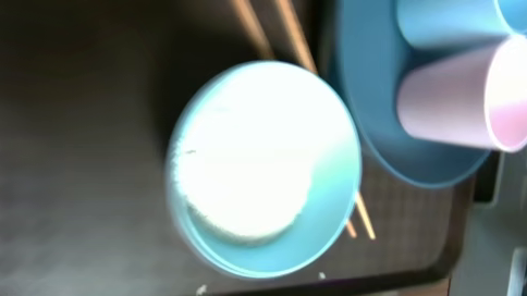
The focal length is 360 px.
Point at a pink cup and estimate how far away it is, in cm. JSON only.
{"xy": [472, 96], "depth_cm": 22.9}
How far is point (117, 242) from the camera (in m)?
0.203
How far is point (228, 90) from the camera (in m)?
0.198
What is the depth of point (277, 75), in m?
0.198
